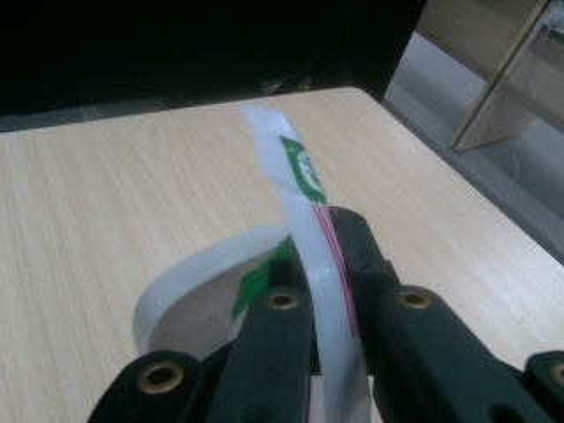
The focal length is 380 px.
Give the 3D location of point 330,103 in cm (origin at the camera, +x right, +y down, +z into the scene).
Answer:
(7.3, -16.3, 57.3)

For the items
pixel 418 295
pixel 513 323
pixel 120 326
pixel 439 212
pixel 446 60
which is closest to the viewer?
pixel 418 295

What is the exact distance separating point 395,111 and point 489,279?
1646 millimetres

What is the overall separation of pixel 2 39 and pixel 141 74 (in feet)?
0.829

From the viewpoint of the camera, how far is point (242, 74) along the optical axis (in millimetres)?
1019

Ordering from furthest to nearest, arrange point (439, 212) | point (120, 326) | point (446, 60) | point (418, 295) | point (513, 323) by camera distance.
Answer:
point (446, 60) > point (439, 212) > point (513, 323) > point (120, 326) > point (418, 295)

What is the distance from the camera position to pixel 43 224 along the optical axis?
33.6 cm

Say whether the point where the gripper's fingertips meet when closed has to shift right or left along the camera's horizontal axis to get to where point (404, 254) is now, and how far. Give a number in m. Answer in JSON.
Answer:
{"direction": "right", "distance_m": 0.116}

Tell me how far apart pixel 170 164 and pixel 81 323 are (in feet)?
0.624

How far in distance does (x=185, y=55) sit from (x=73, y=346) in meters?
0.759

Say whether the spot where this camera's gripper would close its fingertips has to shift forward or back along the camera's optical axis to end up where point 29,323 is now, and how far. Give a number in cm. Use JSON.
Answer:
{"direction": "forward", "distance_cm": 16.6}

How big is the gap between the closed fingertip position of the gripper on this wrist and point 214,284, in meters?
0.041

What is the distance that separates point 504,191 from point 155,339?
1784 mm

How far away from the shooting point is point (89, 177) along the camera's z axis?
38.3cm

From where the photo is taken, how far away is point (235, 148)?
0.456 m

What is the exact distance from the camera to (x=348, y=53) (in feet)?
4.084

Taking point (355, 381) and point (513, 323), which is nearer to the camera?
point (355, 381)

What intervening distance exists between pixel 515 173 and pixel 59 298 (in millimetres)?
1889

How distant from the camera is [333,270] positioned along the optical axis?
0.080 m

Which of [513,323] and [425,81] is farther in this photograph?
[425,81]

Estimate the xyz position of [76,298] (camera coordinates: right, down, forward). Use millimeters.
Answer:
(-158, 67, 297)

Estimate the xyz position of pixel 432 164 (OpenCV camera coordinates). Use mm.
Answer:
(204, -63, 516)

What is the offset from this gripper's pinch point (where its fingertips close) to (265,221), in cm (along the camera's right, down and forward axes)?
(-2.7, 0.3, 27.6)

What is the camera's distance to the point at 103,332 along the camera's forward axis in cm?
28.3

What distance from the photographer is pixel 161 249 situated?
34.2 cm

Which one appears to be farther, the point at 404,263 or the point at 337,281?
the point at 404,263

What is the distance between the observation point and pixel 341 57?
49.71 inches
